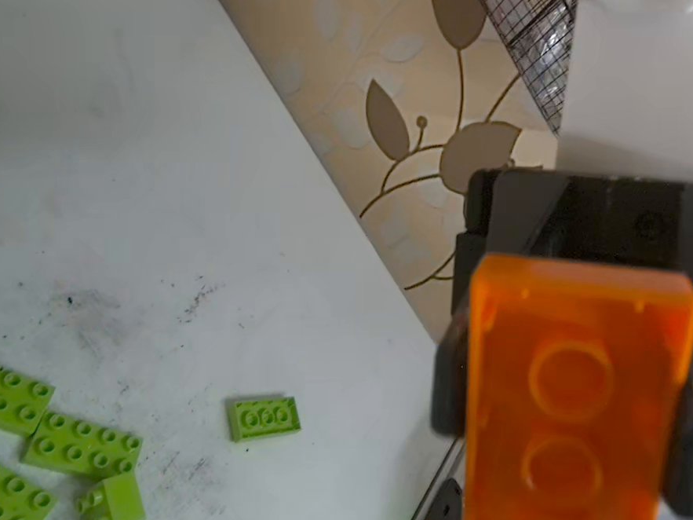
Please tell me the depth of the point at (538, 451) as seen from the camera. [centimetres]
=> Estimated at 7.6 cm.
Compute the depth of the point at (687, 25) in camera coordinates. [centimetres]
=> Maybe 12.7 cm.
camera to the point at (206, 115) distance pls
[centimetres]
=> That's 64.5 cm.
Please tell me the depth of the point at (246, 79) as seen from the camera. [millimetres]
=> The camera is 728 mm from the point at (246, 79).
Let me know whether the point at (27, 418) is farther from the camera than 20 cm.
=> yes
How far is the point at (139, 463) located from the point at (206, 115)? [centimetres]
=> Roughly 36.2 cm in a straight line.
